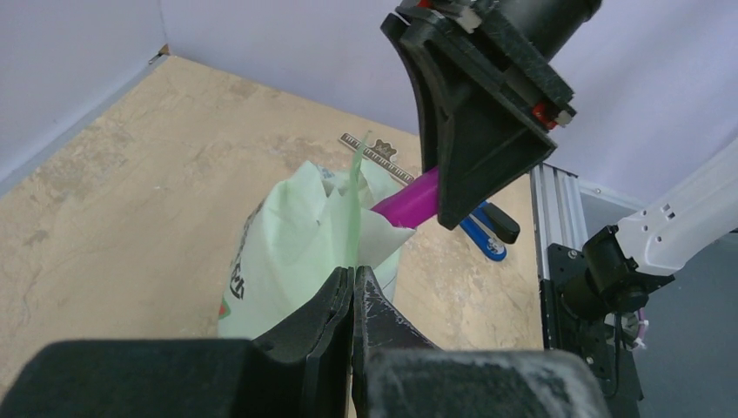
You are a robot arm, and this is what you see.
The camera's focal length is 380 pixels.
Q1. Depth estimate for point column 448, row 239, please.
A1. I'd say 56.6 centimetres.

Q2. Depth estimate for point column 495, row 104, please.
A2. I'd say 18.9 centimetres.

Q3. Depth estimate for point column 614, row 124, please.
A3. I'd say 63.7 centimetres.

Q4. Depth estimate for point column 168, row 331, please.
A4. I'd say 39.7 centimetres.

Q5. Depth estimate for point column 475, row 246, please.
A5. I'd say 57.1 centimetres.

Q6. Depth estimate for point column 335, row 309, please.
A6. I'd say 9.8 centimetres.

